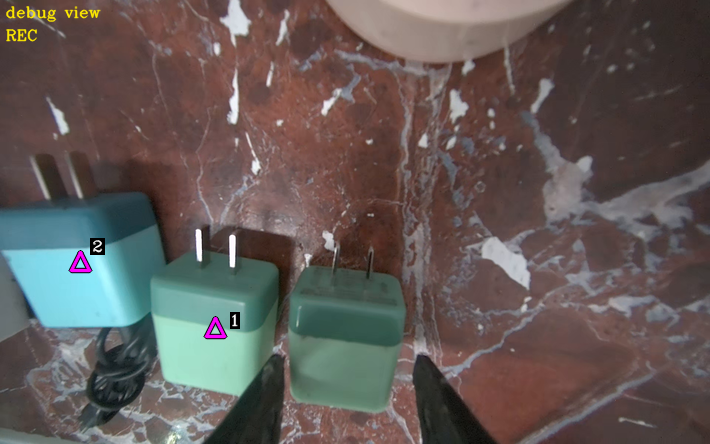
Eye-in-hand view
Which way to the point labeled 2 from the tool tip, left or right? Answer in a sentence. Horizontally, the point labeled 2 is offset from the gripper to the left.
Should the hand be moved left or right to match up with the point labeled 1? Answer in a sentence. The side of the gripper that the point labeled 1 is on is the left.
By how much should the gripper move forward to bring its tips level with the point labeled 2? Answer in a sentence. The point labeled 2 lies ahead of the gripper tips, along the gripper axis, by 0.011 m.
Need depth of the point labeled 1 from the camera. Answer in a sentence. Relative to the camera, the point labeled 1 sits at a depth of 0.089 m.
